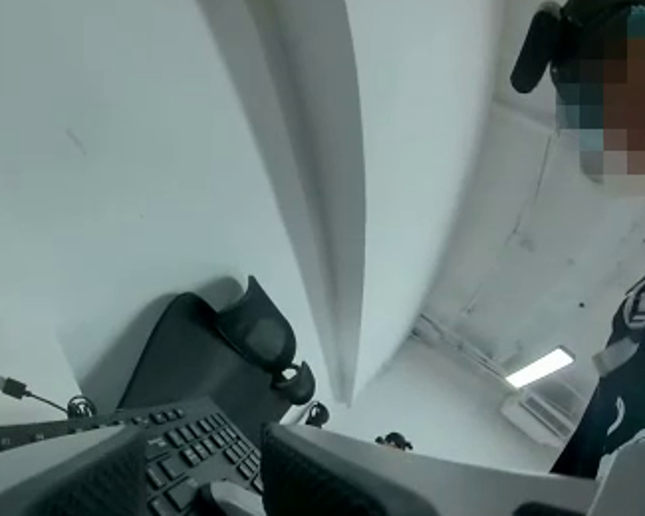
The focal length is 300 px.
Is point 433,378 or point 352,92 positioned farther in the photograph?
point 433,378

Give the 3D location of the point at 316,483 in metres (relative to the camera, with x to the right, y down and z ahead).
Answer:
(0.002, 0.059, 0.069)

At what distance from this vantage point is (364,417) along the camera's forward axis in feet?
14.341

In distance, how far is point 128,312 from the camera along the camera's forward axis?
1.779ft

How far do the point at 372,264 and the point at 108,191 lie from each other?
1007mm

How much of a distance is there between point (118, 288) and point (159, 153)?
0.926 ft

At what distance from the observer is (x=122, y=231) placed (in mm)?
453

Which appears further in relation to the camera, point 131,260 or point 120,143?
point 131,260

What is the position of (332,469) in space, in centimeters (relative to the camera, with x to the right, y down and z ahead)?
(0.6, 5.2, 6.7)

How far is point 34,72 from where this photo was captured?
235 mm

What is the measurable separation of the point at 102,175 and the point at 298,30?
20.13 inches

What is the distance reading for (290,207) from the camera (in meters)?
0.860

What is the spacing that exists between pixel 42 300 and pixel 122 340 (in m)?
0.235

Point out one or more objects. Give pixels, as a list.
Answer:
- keyboard [171,505]

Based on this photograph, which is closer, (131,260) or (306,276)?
(131,260)

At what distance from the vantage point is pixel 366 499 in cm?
5.9

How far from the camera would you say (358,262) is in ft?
3.945

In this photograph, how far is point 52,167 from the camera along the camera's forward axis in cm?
30.7
